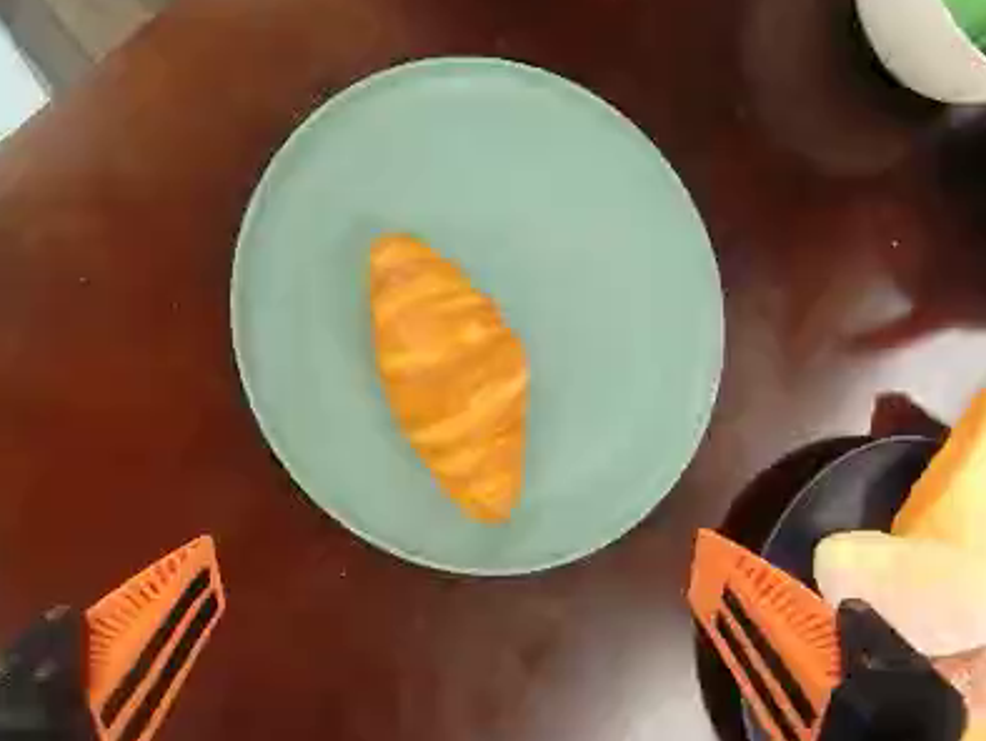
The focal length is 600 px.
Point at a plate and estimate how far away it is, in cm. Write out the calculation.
Location: (644, 311)
Endpoints: (476, 58), (476, 574)
Apparent size = 574 - 58 = 516 px
Physical size ≈ 25.8 cm
Depth = focal length * physical size / apparent size = 600 * 25.8 / 516 = 30.0 cm
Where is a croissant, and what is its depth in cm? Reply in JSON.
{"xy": [451, 376], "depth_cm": 26.4}
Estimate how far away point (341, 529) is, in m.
0.294
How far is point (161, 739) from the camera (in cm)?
27.0
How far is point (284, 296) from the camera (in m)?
0.280
